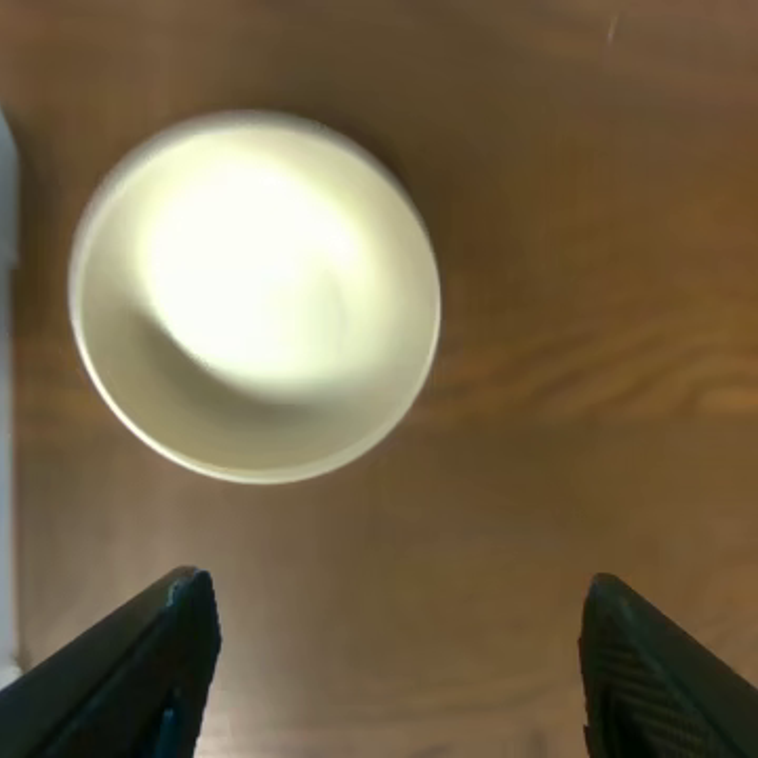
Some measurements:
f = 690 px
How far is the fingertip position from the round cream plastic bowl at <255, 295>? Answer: 0.304 meters in a straight line.
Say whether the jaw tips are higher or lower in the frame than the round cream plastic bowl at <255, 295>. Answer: The jaw tips are lower in the frame.
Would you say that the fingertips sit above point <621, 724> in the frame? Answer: Yes.
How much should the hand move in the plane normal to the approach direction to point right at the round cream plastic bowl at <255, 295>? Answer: The gripper should go 0.076 meters to the left and 0.045 meters down.
